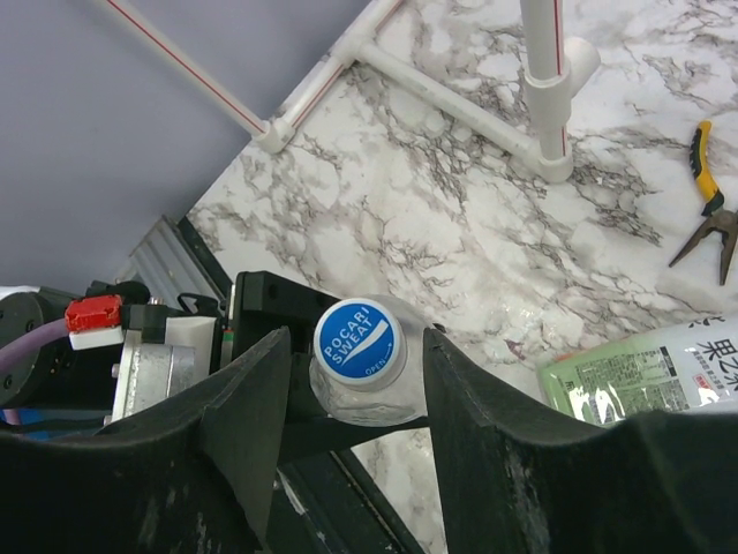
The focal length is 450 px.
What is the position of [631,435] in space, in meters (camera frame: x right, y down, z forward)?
(0.021, 0.012, 0.036)

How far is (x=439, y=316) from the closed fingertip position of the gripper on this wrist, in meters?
0.371

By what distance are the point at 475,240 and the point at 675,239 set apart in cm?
19.4

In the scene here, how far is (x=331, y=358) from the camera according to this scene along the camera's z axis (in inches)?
5.76

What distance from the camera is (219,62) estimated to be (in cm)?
65.8

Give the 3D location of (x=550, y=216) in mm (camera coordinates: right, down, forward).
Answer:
(193, -69, 488)

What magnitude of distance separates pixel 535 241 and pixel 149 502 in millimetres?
479

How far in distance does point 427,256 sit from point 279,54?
426 mm

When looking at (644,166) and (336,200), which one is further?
(336,200)

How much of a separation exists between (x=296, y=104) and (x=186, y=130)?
180mm

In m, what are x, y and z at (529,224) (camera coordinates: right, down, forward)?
(0.173, -0.061, 0.496)

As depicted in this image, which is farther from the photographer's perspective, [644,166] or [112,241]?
[112,241]

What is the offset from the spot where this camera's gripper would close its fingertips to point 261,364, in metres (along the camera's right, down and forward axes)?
(-0.023, 0.002, -0.032)

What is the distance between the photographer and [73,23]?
521 mm

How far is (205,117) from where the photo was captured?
2.296 ft

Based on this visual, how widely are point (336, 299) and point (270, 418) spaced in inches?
5.37

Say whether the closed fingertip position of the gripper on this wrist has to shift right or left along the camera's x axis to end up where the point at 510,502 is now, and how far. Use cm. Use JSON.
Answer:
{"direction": "right", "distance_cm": 2.4}

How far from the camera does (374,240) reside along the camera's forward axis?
57.6 cm

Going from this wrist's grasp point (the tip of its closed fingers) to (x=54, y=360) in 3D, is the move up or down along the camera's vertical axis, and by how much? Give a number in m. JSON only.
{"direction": "down", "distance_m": 0.021}

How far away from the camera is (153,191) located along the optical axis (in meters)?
0.725

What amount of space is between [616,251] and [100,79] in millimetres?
648

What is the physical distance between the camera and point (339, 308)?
14.9cm

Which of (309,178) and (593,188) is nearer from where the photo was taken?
(593,188)

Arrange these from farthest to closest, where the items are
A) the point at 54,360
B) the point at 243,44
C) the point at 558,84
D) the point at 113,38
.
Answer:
the point at 243,44, the point at 113,38, the point at 558,84, the point at 54,360

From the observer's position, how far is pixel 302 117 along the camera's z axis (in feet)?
2.223

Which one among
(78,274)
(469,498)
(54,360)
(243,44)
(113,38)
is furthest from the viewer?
(78,274)

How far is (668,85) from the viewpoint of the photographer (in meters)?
0.473
